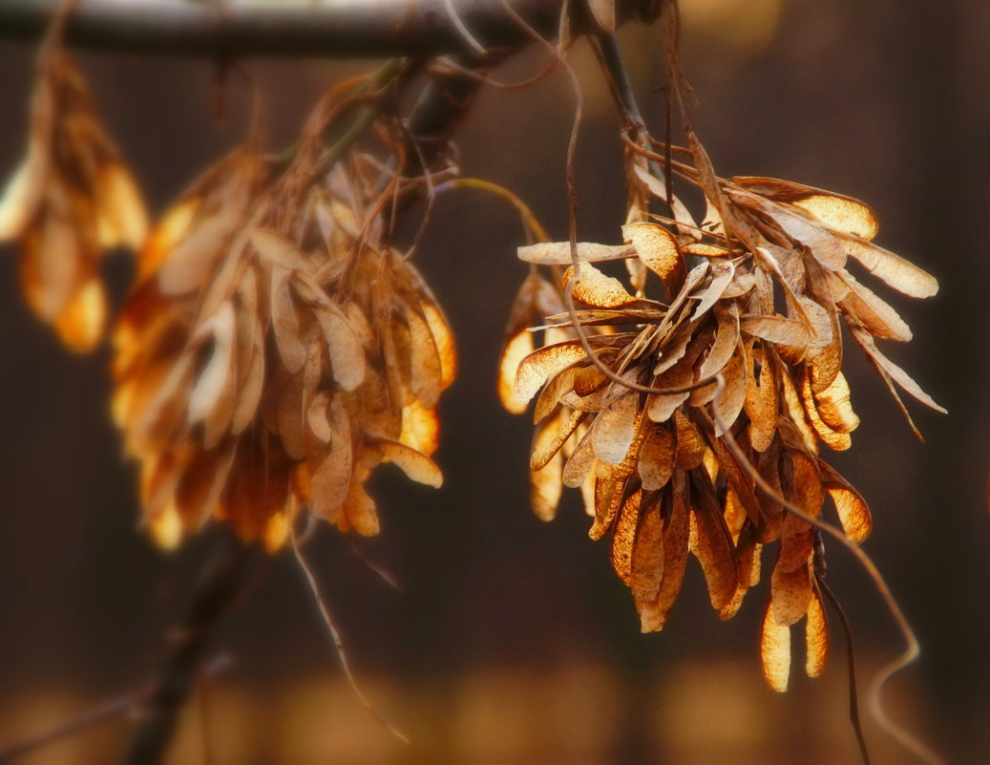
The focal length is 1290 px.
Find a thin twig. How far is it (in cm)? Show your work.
Location: (340, 643)
Opposite edges: (292, 538), (403, 742)
Apparent span = sqrt((403 - 292)^2 + (742 - 538)^2) = 232 px
Real span: about 7.1 cm
Depth = focal length * real span / apparent span = 1290 * 7.1 / 232 = 39.5 cm
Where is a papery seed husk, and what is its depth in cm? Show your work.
Location: (647, 554)
Opposite edges: (644, 602), (652, 501)
Apparent span = sqrt((652 - 644)^2 + (602 - 501)^2) = 101 px
Real span: about 2.8 cm
Depth = focal length * real span / apparent span = 1290 * 2.8 / 101 = 35.8 cm
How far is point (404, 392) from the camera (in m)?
0.40
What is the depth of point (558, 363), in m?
0.37
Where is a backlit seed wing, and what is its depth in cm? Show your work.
Location: (775, 651)
Opposite edges: (768, 603), (779, 691)
Apparent span = sqrt((779 - 768)^2 + (691 - 603)^2) = 89 px
Real span: about 2.7 cm
Depth = focal length * real span / apparent span = 1290 * 2.7 / 89 = 39.1 cm
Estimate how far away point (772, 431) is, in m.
0.35
